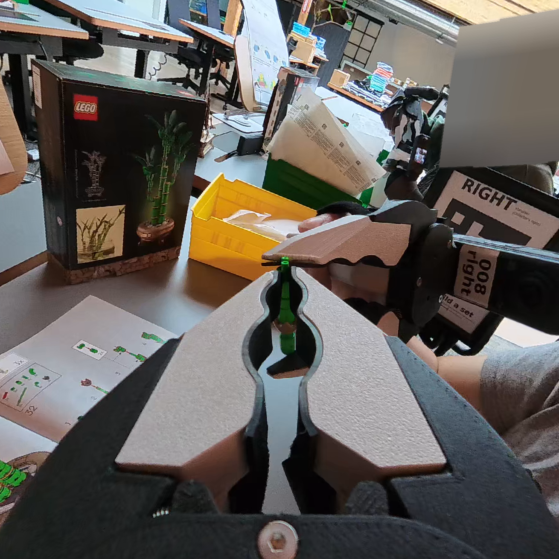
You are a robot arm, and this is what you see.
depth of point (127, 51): 508.4 centimeters.
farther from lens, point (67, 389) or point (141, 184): Point (141, 184).
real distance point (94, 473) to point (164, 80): 545.1 centimeters.
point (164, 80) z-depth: 466.1 centimeters.
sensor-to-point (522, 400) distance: 33.5 centimeters.
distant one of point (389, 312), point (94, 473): Point (389, 312).
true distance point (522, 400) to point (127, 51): 621.1 centimeters.
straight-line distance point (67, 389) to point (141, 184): 28.0 centimeters.
